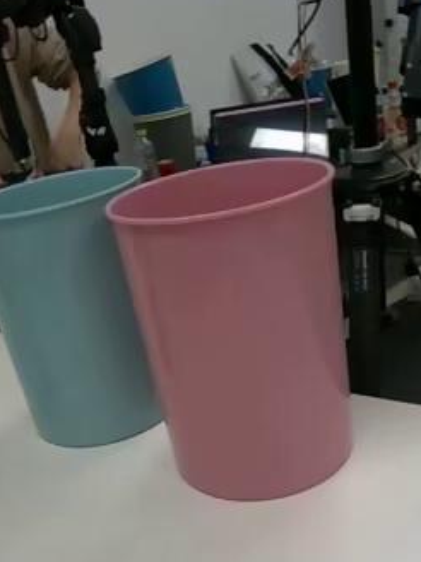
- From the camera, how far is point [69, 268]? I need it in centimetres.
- Roughly 54.8 centimetres.
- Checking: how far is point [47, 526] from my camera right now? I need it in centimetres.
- Roughly 50.3 centimetres.
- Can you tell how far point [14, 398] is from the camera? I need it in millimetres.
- Roughly 722 millimetres from the viewpoint.
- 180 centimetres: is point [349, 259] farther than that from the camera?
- nope
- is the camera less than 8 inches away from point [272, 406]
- nope
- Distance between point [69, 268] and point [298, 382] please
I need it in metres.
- Just about 0.210 metres.
